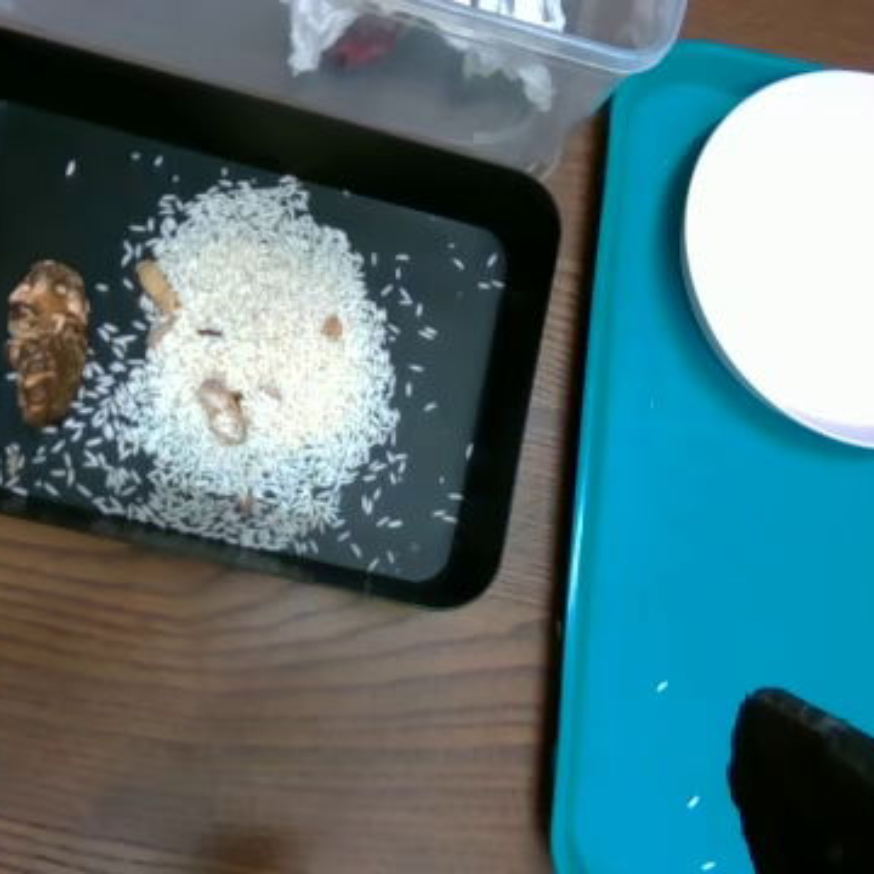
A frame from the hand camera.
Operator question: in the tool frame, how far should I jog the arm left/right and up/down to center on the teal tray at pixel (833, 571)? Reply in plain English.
Aligning the claw with the teal tray at pixel (833, 571) in the gripper's own frame takes 22.0 centimeters right and 14.3 centimeters down.
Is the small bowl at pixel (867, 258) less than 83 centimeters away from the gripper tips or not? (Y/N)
Y
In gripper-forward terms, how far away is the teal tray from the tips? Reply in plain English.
To be level with the teal tray, the gripper must still advance 23.0 centimeters.
